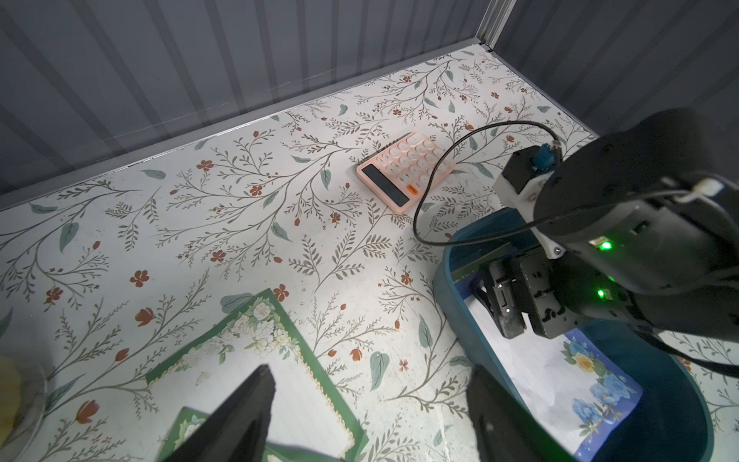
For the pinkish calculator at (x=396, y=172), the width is 0.084 m.
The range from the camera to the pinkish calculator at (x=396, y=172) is 0.359 m.
